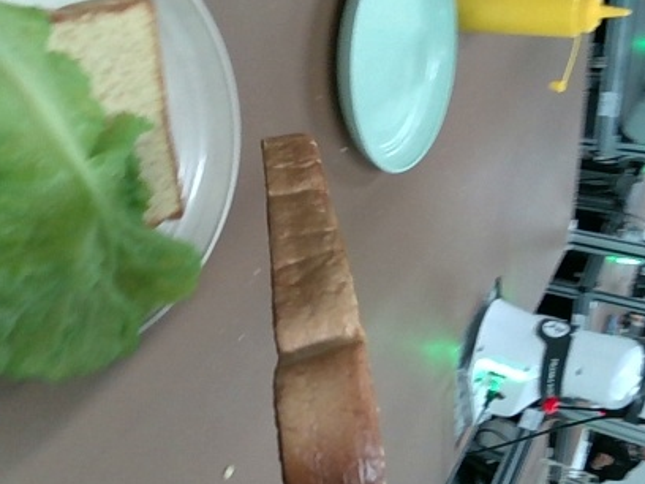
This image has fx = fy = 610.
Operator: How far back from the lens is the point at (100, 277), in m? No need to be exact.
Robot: Maybe 0.29 metres.
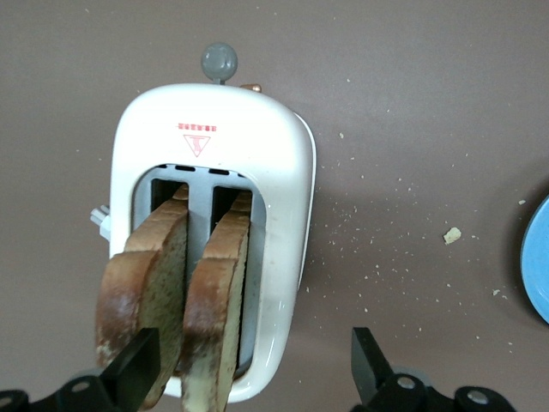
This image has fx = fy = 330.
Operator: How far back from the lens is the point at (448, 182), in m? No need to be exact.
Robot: Maybe 0.34 metres.
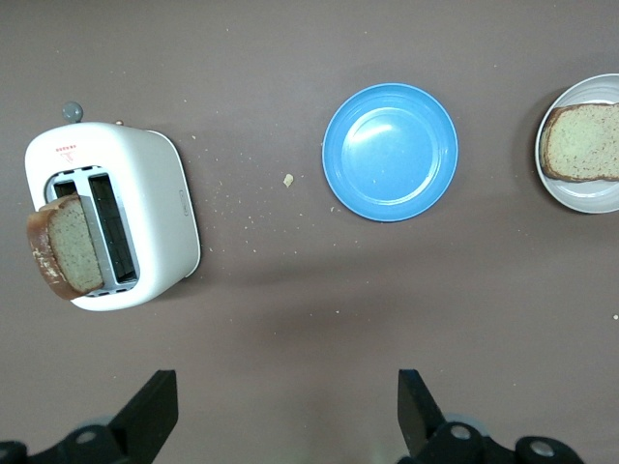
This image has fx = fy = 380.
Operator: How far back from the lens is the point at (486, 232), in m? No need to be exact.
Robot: Maybe 0.59 metres.
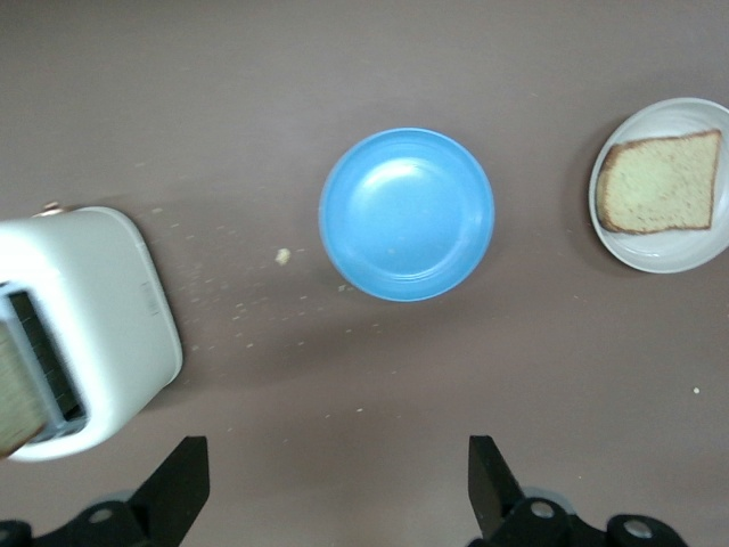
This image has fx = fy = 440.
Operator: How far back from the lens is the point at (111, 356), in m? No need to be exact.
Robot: Maybe 0.41 metres.
